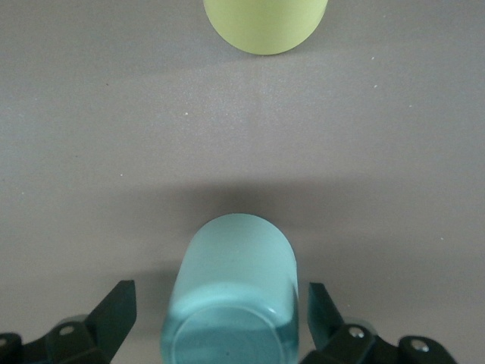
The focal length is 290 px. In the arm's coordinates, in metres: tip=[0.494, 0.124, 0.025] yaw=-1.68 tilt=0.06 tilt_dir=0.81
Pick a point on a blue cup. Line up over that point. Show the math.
Blue cup: at (233, 312)
Spot straight below the gripper: (225, 290)
Offset right in the picture: about 0.008 m
Offset up in the picture: about 0.015 m (measured in the arm's xy plane; from this camera angle, the point appears below the landing spot)
Picture right, in the arm's axes = (cos(yaw), sin(yaw)) = (cos(-1.68), sin(-1.68)) = (-0.109, -0.994)
Picture up, in the arm's axes = (-sin(yaw), cos(yaw)) = (0.994, -0.109)
Move = offset right * picture right + offset up * picture up = 0.008 * (-0.109, -0.994) + 0.015 * (0.994, -0.109) = (0.014, -0.010) m
Target = tip + move = (0.494, 0.124) + (0.014, -0.010) = (0.508, 0.114) m
Distance to move = sqrt(0.014^2 + (-0.010)^2) = 0.017 m
Lined up to begin with (within 0.02 m)? 0.017 < 0.02, so yes
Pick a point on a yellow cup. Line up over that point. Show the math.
Yellow cup: at (260, 26)
Spot straight below the gripper: (225, 290)
Offset right in the picture: about 0.021 m
Offset up in the picture: about 0.141 m
Picture right, in the arm's axes = (cos(yaw), sin(yaw)) = (cos(-1.68), sin(-1.68)) = (-0.109, -0.994)
Picture up, in the arm's axes = (-sin(yaw), cos(yaw)) = (0.994, -0.109)
Move = offset right * picture right + offset up * picture up = 0.021 * (-0.109, -0.994) + 0.141 * (0.994, -0.109) = (0.138, -0.036) m
Target = tip + move = (0.494, 0.124) + (0.138, -0.036) = (0.632, 0.088) m
Distance to move = sqrt(0.138^2 + (-0.036)^2) = 0.143 m
Lined up to begin with (within 0.02 m)? 0.143 >= 0.02, so no
